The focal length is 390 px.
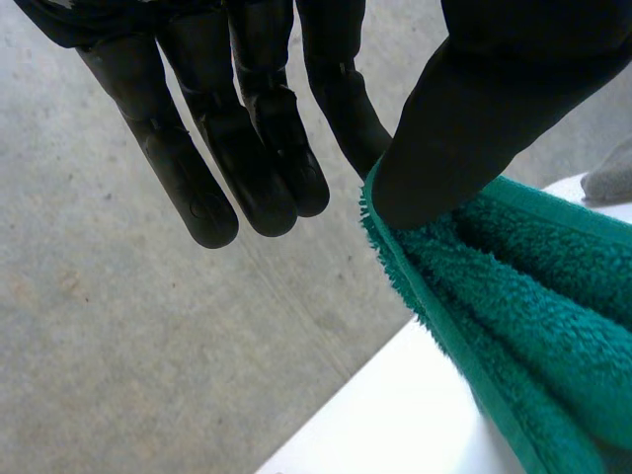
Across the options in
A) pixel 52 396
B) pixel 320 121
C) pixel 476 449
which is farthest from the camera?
pixel 320 121

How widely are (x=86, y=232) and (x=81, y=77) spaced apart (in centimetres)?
25.1

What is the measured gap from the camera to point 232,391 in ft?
2.049

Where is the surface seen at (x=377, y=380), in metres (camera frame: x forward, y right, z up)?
(0.618, 0.097, -0.224)

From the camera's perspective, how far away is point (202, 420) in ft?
1.984

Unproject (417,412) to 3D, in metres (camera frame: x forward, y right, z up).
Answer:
(0.481, 0.125, -0.215)

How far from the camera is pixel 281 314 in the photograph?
2.194 ft

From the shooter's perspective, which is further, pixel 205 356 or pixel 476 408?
pixel 205 356

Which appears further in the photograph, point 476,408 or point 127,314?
point 127,314

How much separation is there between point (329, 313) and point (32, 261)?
468mm

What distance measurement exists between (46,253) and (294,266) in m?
0.379

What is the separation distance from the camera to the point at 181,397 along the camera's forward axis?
599 millimetres

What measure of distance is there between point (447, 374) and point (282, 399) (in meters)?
0.285

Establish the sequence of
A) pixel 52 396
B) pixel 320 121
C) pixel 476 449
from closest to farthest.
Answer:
pixel 476 449 < pixel 52 396 < pixel 320 121

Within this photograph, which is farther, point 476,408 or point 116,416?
point 116,416

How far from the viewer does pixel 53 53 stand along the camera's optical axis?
604 millimetres

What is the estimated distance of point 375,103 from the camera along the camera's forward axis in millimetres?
791

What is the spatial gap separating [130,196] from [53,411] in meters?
0.329

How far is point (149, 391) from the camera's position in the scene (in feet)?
1.920

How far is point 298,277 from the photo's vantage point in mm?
688

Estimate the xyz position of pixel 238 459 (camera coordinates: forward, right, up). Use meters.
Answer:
(0.614, -0.125, -0.350)

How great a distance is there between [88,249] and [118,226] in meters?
0.055

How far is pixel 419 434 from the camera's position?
0.443m
